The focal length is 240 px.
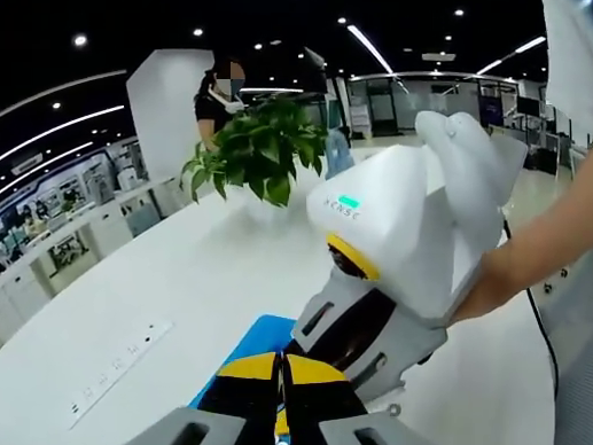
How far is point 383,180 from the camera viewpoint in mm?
85

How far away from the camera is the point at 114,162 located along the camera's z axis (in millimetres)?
3594

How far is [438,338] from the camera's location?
0.092 meters

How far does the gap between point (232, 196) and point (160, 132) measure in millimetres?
2375

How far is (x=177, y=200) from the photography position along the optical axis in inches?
116.00

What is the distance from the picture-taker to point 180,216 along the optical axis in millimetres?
911

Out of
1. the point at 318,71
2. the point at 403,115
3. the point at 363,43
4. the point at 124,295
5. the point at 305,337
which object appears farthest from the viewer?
the point at 403,115

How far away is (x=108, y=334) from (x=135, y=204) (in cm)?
362.2

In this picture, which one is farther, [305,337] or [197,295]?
[197,295]

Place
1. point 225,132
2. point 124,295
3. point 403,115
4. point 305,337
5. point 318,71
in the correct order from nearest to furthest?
1. point 305,337
2. point 124,295
3. point 225,132
4. point 318,71
5. point 403,115

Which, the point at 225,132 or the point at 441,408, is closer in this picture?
the point at 441,408

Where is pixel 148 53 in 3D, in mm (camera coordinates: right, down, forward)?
(-1933, -2330, 2198)

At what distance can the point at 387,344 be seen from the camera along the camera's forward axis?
108 millimetres

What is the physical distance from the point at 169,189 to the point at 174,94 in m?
1.274

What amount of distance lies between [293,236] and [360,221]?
491mm

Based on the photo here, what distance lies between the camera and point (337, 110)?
184.5 cm

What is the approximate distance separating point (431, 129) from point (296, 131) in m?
0.519

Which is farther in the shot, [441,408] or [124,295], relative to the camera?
[124,295]

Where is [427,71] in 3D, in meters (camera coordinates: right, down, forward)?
(3.026, -3.472, 4.149)

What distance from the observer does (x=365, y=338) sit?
0.125 meters

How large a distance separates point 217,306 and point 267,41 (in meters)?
4.385

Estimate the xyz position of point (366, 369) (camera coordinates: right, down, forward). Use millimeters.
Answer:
(39, 78, 109)

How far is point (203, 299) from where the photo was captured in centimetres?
40.5
